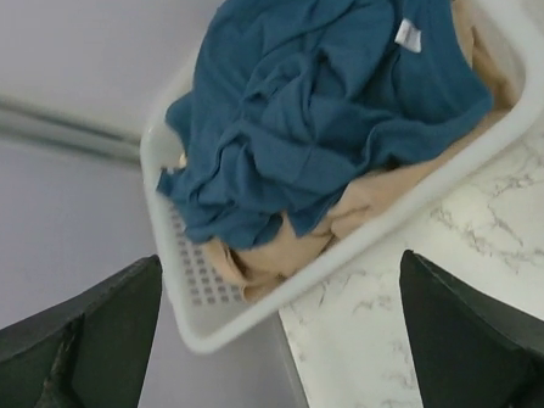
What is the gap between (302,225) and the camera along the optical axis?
1.153 ft

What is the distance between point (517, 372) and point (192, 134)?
1.306ft

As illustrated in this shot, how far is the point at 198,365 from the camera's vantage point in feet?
1.46

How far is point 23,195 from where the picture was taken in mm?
422

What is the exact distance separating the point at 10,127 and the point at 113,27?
13.5 cm

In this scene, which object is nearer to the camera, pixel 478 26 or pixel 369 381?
pixel 478 26

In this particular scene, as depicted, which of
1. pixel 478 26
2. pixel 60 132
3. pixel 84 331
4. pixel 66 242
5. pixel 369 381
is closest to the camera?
pixel 84 331

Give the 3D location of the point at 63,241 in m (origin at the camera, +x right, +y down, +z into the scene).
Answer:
(-0.184, 0.033, 0.425)

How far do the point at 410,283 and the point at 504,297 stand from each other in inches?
9.29

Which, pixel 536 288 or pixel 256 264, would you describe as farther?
pixel 256 264

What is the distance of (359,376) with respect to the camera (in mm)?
404

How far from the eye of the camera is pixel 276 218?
1.250 ft

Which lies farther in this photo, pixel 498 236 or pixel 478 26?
pixel 498 236

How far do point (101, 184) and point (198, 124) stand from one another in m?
0.13

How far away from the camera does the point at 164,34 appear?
0.44 metres

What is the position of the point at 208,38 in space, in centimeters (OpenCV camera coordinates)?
(-5.4, -14.2, 41.0)

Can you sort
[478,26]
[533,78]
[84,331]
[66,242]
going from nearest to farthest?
[84,331], [533,78], [478,26], [66,242]

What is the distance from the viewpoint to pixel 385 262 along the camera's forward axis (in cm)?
40.4

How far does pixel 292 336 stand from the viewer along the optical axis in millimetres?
465

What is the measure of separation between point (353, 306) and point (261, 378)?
0.416ft

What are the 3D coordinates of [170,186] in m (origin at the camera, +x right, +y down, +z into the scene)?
(-0.102, -0.017, 0.485)

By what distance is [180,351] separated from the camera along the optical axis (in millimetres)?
441

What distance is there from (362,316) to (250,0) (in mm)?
282
